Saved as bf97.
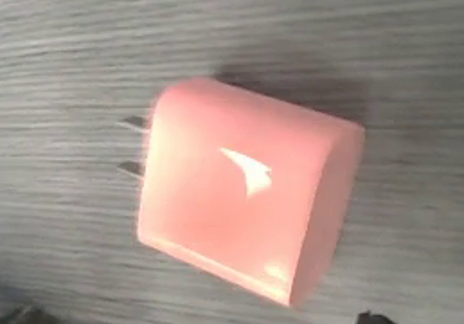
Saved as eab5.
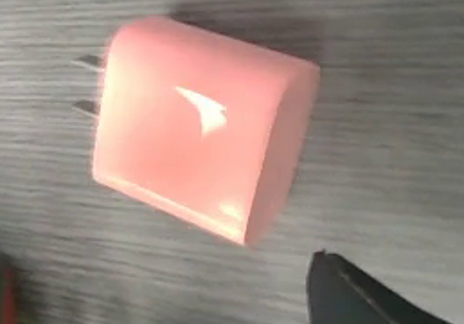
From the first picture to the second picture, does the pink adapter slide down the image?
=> No
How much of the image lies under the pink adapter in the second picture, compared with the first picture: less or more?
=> More
